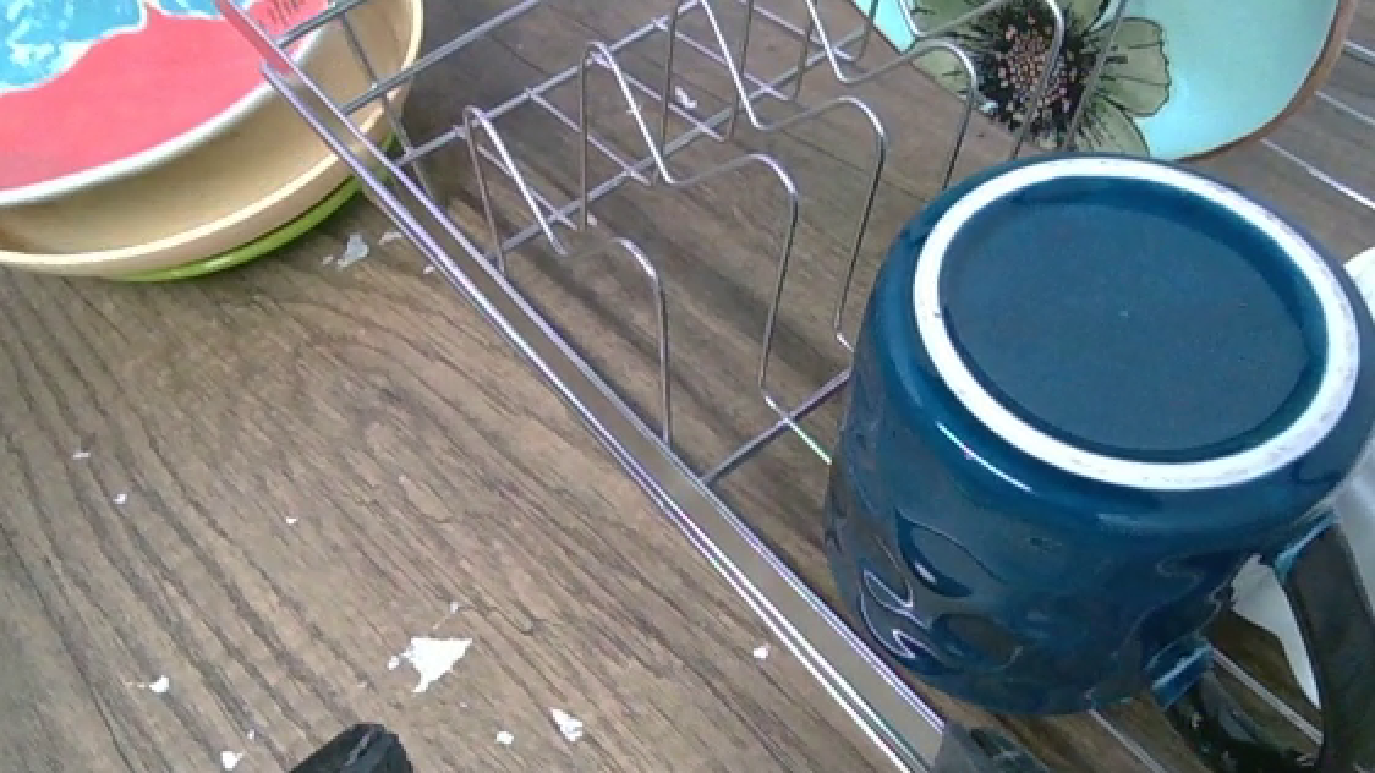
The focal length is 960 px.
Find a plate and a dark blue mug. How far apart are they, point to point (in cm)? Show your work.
Plate: at (59, 55), depth ≈ 33.8 cm
Dark blue mug: at (1114, 402), depth ≈ 15.0 cm
Difference in the image plane ≈ 31.5 cm
Depth difference = 33.8 − 15.0 = 18.8 cm
Distance = √(difference in the image plane² + depth difference²) = √(31.5² + 18.8²) = 36.7 cm
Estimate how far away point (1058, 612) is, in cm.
16.0
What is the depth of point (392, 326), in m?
0.326
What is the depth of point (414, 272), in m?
0.338
